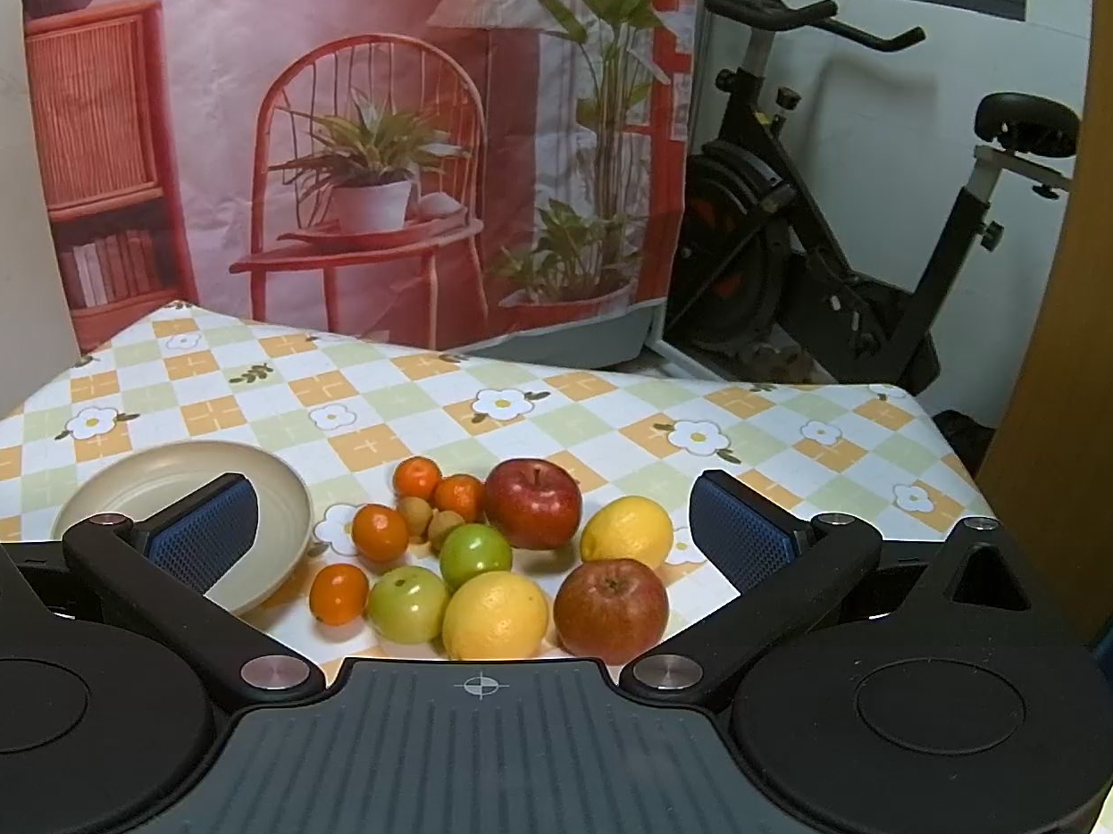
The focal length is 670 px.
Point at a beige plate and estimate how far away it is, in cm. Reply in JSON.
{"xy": [148, 479], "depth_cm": 47.6}
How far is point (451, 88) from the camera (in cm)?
109.6
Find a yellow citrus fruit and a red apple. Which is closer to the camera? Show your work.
Yellow citrus fruit: at (496, 617), depth ~ 33.8 cm
Red apple: at (531, 496), depth ~ 42.1 cm
Compare the depths: 33.8 < 42.1
Closer to the camera: yellow citrus fruit
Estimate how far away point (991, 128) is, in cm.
79.6
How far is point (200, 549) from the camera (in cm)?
10.5
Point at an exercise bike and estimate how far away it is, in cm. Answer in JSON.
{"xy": [759, 262], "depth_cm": 139.4}
